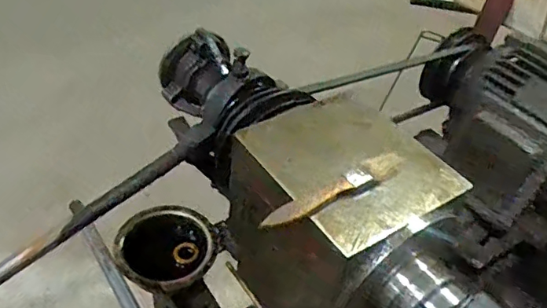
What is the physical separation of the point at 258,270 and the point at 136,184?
183 mm

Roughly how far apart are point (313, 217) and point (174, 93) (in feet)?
1.074

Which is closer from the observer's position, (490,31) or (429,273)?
(429,273)

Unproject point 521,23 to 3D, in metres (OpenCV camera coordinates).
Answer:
(0.434, -0.228, 0.901)

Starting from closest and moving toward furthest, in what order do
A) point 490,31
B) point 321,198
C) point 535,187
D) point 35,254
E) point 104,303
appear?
point 321,198
point 35,254
point 535,187
point 490,31
point 104,303

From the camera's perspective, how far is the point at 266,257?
2.042 feet

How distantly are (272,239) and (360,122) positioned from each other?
0.189m

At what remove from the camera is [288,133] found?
48.3 cm

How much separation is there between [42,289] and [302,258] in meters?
1.154

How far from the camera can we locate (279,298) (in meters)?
0.650

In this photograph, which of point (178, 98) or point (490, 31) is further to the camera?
point (490, 31)

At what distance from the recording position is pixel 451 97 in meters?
0.789

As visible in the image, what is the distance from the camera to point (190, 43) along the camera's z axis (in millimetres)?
668

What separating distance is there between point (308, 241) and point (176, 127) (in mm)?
220

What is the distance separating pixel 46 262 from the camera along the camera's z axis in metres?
1.464

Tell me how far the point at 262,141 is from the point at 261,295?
0.839ft

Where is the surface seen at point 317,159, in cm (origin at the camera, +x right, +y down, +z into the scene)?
(4.2, 0.5, 49.0)

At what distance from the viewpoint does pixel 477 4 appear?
3.236 feet

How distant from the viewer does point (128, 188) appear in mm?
556

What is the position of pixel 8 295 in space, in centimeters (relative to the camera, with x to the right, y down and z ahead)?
(-73.9, 39.3, 143.2)

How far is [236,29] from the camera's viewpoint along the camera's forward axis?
118.4 centimetres

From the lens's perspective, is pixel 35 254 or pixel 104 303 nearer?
pixel 35 254

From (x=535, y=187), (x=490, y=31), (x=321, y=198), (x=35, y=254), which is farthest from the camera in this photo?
(x=490, y=31)
